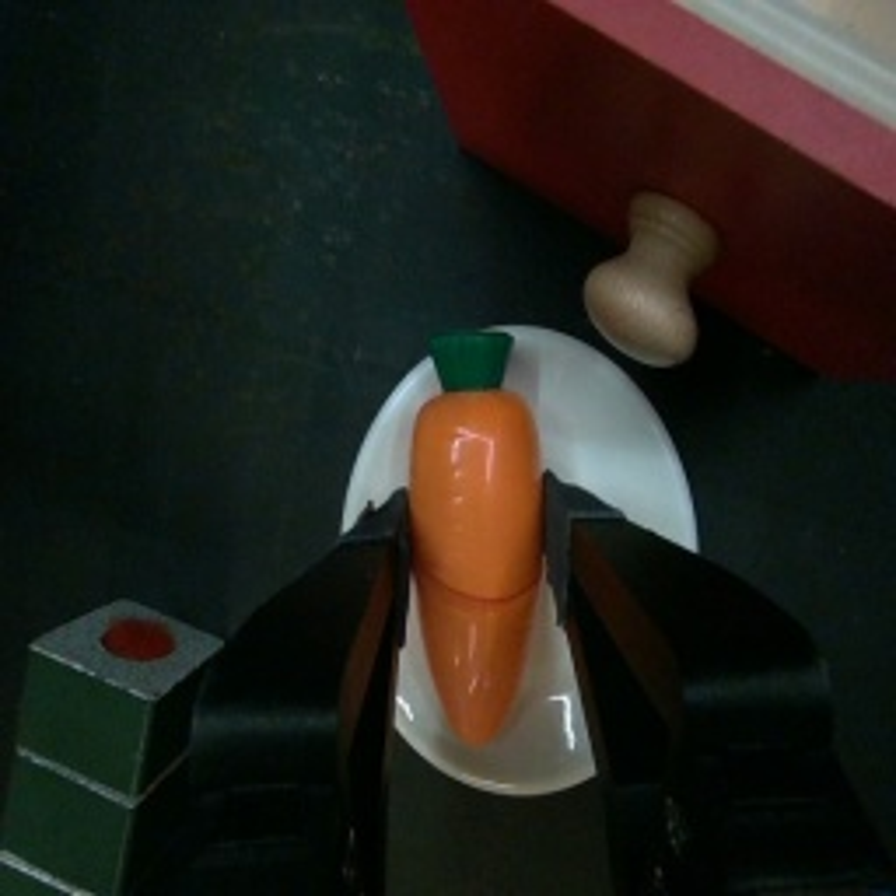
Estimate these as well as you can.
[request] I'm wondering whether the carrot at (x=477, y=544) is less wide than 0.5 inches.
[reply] no
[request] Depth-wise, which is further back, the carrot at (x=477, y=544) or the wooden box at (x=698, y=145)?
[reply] the carrot
